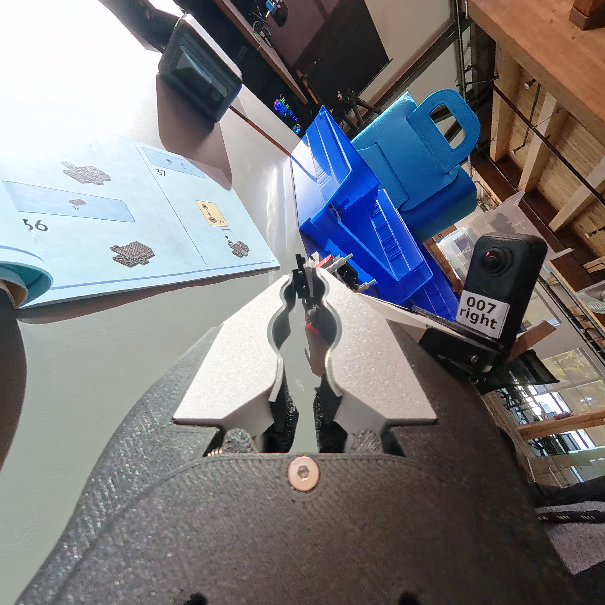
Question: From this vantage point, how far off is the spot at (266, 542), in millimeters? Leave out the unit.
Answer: 42

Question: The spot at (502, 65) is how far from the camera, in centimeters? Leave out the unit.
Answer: 413.1

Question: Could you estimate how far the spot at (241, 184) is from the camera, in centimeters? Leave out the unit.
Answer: 30.1

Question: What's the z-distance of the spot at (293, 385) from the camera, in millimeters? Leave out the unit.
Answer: 198

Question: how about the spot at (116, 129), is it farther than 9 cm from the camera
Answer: yes

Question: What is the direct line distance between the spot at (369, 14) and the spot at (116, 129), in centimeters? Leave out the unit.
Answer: 472.0

